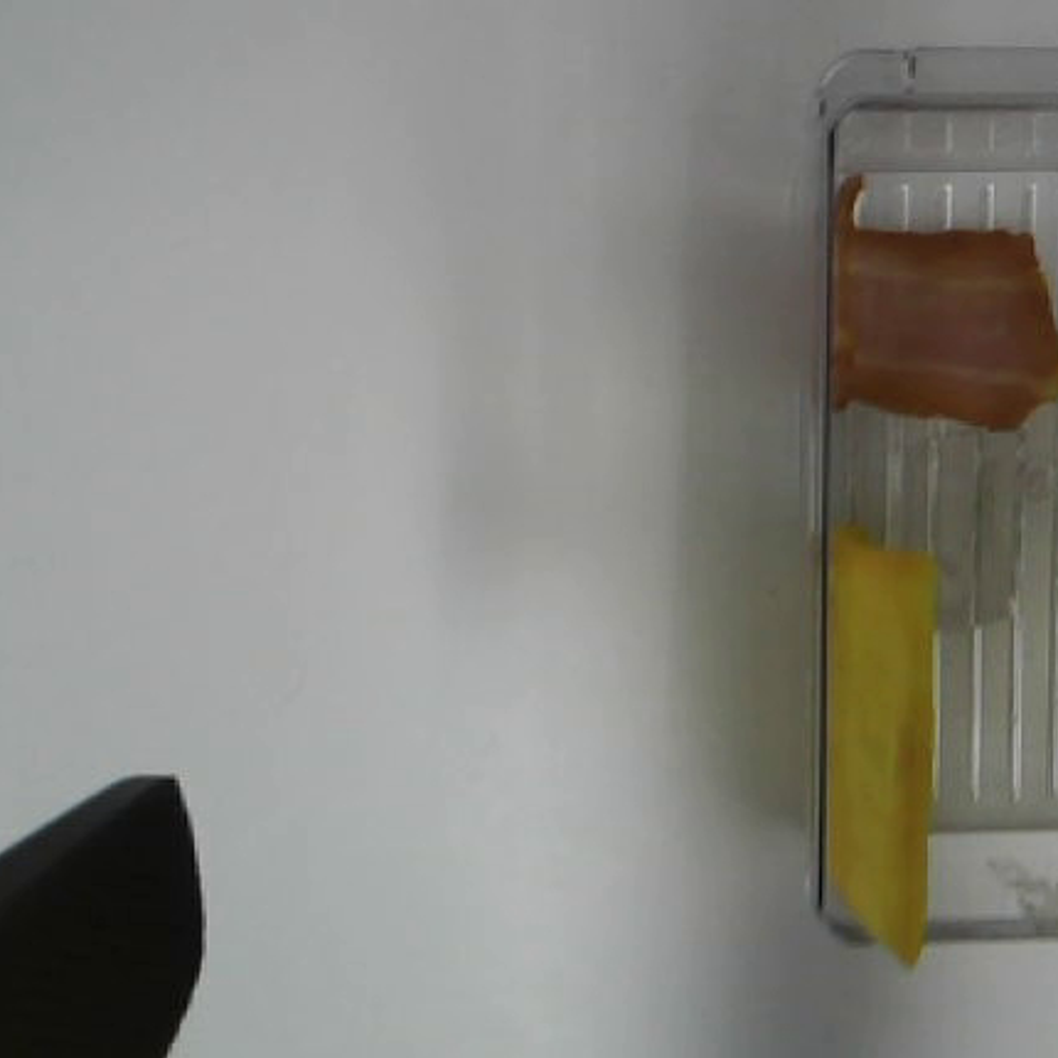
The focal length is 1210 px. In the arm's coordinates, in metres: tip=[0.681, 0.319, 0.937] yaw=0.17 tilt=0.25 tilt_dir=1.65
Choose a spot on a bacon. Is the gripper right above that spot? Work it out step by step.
Bacon: at (946, 333)
Going straight down, the gripper lands at: (644, 564)
Error right in the picture: about 0.079 m
Error up in the picture: about 0.063 m
Picture right, in the arm's axes = (cos(yaw), sin(yaw)) = (cos(0.17), sin(0.17)) = (0.986, 0.169)
Picture up, in the arm's axes = (-sin(yaw), cos(yaw)) = (-0.169, 0.986)
Move = error right * picture right + error up * picture up = 0.079 * (0.986, 0.169) + 0.063 * (-0.169, 0.986) = (0.067, 0.075) m
Target = tip + move = (0.681, 0.319) + (0.067, 0.075) = (0.748, 0.394) m
Length of the move = sqrt(0.067^2 + 0.075^2) = 0.101 m
Lined up (within 0.02 m)? 0.101 >= 0.02, so no
